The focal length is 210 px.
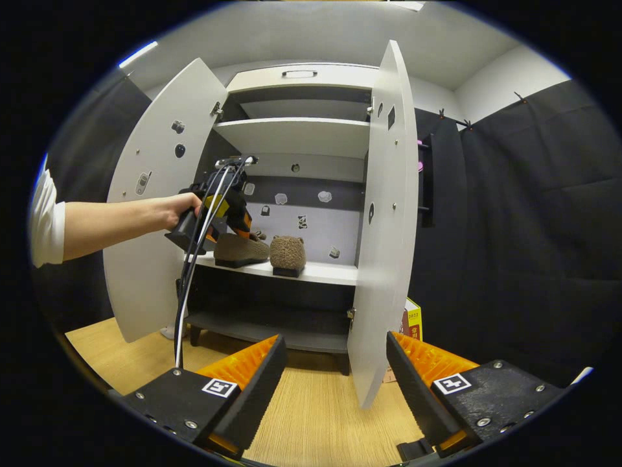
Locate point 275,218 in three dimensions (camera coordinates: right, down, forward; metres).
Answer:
(-0.138, -0.066, 0.780)

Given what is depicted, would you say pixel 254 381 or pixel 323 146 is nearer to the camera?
pixel 254 381

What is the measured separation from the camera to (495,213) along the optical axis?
64.8cm

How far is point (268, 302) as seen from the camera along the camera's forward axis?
68.8 centimetres

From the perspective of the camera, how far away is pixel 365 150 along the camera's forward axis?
652mm

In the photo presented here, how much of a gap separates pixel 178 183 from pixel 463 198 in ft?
3.814

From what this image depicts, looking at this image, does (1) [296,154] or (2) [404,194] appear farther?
(1) [296,154]

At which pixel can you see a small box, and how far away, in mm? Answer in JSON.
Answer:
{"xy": [413, 322], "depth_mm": 395}

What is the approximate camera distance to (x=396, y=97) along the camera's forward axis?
0.702 ft

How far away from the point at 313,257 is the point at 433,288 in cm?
59.6

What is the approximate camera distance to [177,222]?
0.901 feet

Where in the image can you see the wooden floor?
(319, 415)

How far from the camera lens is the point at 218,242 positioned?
0.442 metres

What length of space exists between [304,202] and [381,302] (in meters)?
0.609

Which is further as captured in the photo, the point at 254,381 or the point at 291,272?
the point at 291,272

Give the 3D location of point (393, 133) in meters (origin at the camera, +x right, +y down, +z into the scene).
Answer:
(0.108, -0.156, 0.234)

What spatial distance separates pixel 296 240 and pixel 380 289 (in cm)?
22.2

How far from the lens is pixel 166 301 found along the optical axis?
403 millimetres

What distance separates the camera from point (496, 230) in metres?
0.635

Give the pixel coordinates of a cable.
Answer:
(182, 305)
